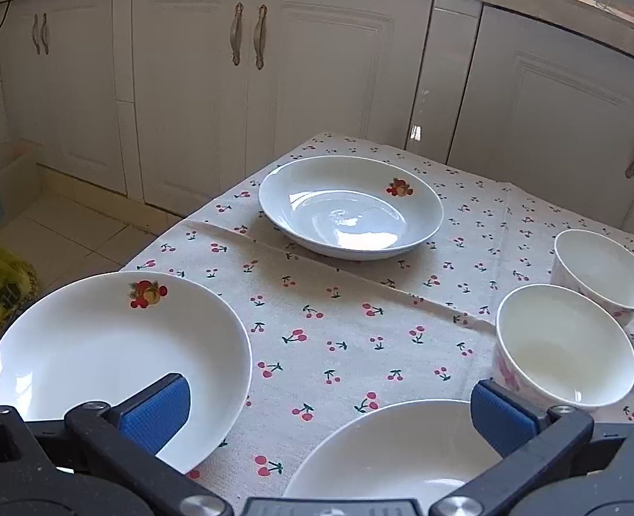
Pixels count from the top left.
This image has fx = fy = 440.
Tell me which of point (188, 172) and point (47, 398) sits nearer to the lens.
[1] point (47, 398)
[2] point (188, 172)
[1] point (47, 398)
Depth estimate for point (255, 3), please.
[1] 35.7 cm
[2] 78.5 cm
[2] 78.5 cm
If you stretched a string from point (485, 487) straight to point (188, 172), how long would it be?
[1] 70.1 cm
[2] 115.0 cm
[2] 115.0 cm
